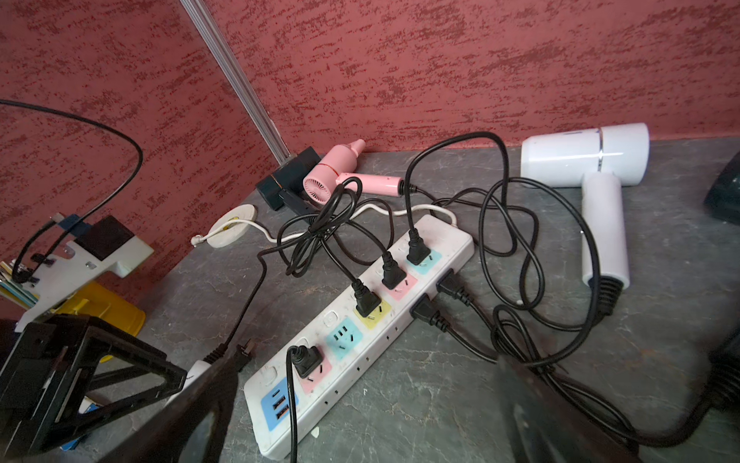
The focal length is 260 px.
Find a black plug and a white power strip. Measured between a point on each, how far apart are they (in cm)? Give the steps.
Black plug: at (368, 301), depth: about 28.8 cm
White power strip: at (350, 338), depth: about 27.9 cm
Gap in the image plane: about 4.0 cm
Depth gap = 28.8 - 27.9 = 0.9 cm
Straight-line distance = sqrt(gap in the image plane^2 + depth gap^2) = sqrt(4.0^2 + 0.9^2) = 4.1 cm
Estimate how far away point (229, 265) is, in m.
0.512
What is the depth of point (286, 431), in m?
0.240
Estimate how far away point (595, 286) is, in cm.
22.8
